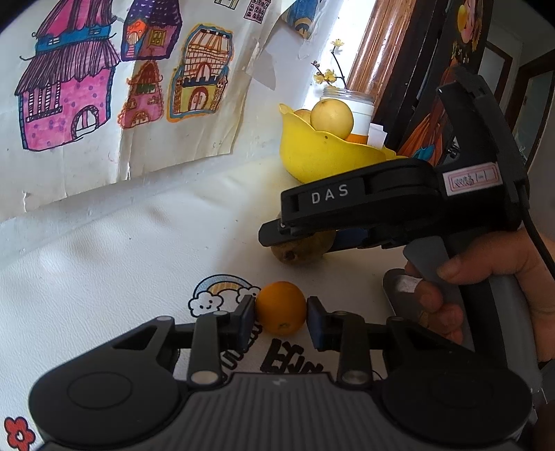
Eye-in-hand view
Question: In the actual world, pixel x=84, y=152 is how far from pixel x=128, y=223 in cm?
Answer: 7.6 centimeters.

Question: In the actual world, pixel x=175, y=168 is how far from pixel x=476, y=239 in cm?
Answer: 27.3 centimeters.

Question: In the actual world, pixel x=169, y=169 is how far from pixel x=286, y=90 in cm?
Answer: 25.3 centimeters.

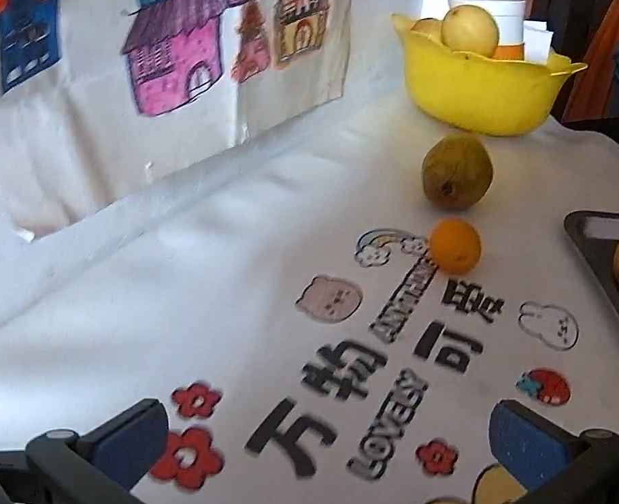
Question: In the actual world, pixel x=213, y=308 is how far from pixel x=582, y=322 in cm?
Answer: 22.0 centimeters.

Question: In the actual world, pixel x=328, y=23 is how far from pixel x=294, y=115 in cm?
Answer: 9.1 centimeters.

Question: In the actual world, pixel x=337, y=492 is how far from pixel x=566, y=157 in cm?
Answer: 45.9 centimeters.

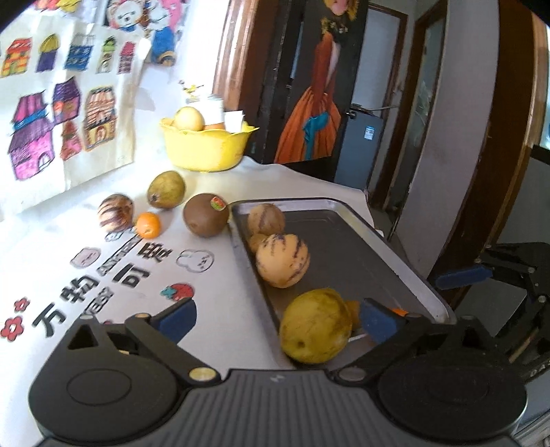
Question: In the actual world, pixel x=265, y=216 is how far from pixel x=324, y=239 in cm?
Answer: 9.0 centimeters.

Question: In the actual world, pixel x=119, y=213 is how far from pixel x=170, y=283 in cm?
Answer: 11.3 centimeters.

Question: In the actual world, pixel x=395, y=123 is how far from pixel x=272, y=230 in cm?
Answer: 228.9 centimeters.

